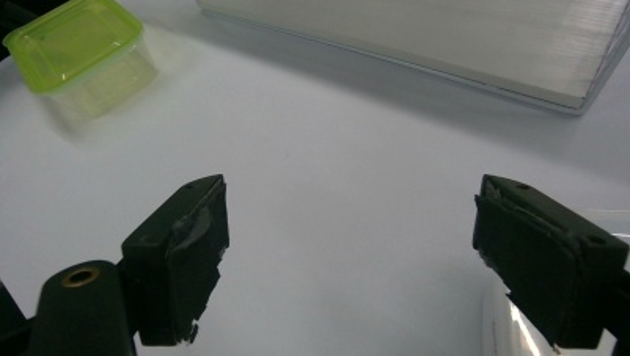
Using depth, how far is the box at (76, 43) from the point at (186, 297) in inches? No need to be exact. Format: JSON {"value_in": 14}
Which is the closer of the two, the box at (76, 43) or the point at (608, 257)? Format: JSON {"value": "point at (608, 257)"}
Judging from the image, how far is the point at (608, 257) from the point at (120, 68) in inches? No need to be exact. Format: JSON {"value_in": 17}
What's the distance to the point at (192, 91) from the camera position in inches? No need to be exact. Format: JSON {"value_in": 13}
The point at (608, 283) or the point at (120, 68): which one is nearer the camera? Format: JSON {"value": "point at (608, 283)"}
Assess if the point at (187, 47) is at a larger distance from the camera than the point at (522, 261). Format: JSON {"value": true}
